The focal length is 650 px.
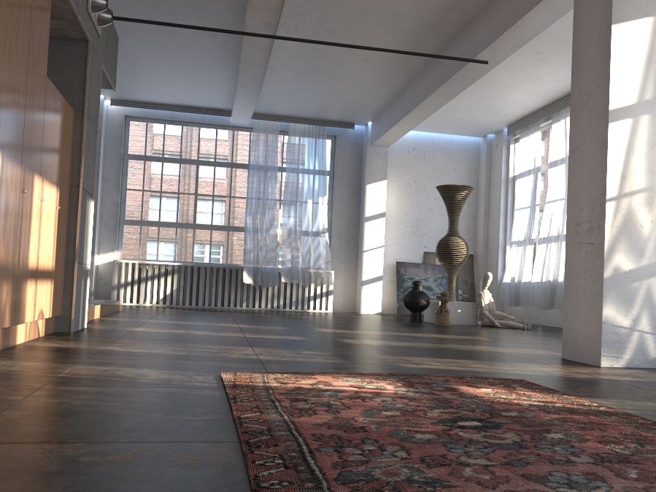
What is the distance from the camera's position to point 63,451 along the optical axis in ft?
6.35

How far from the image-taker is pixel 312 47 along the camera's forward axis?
9.42 metres

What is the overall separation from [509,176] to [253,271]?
563 centimetres

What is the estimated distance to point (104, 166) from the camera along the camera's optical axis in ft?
42.5

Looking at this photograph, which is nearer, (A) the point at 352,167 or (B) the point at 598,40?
(B) the point at 598,40

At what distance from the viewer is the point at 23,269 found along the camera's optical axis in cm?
469

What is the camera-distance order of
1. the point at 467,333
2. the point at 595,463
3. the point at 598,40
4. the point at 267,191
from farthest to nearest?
the point at 267,191 → the point at 467,333 → the point at 598,40 → the point at 595,463

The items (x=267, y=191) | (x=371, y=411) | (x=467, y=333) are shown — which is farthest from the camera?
(x=267, y=191)

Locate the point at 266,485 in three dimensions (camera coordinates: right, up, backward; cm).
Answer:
(-16, -62, -166)

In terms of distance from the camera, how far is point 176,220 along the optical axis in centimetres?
1310

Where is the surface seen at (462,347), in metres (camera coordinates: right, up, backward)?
(1.31, -0.98, -6.20)

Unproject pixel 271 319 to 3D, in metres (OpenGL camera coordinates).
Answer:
(-0.84, -1.10, -9.67)

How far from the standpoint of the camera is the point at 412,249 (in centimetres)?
1399

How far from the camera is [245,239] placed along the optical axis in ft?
42.7

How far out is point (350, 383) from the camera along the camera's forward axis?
132 inches

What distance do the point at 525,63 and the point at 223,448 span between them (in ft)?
29.2

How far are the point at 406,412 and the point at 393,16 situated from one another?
661cm

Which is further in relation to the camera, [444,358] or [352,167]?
[352,167]

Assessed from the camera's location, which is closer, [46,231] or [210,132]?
[46,231]

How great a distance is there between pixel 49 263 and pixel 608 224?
14.9 feet

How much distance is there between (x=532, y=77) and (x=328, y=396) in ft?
28.2

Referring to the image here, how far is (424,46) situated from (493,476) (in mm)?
8165

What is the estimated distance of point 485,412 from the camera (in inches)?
109
